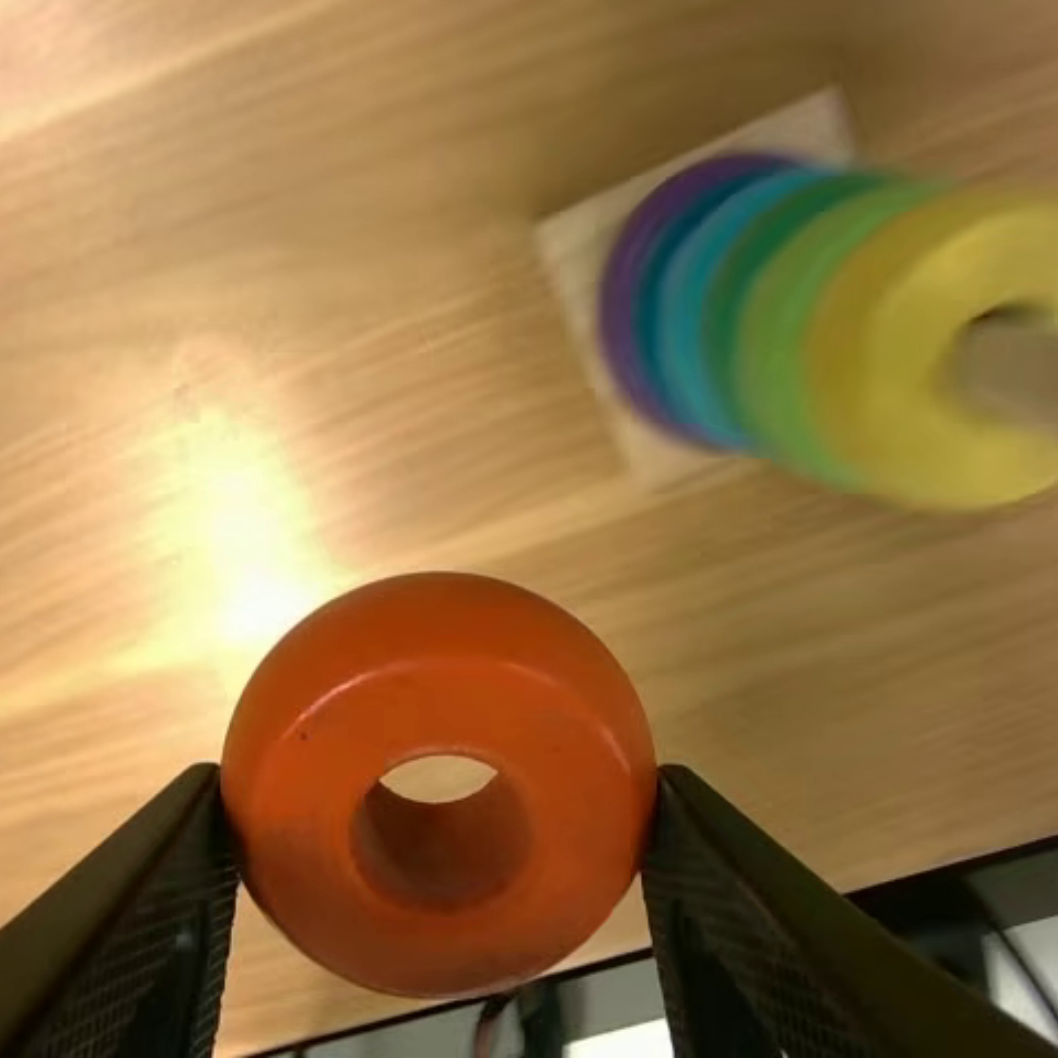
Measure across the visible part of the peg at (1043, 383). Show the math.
Real span ≈ 1.2 cm
Endpoints: (1035, 424), (1053, 333)
Span in pixels = sqrt((1053 - 1035)^2 + (424 - 333)^2) = 93 px
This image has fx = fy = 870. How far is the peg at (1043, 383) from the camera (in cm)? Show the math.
Distance = focal length * real span / span in pixels = 870 * 1.2 / 93 = 11.2 cm
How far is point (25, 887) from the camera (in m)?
0.322
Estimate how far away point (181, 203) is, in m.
0.247
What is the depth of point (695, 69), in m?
0.238
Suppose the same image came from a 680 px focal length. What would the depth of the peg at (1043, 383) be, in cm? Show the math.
Distance = focal length * real span / span in pixels = 680 * 1.2 / 93 = 8.8 cm
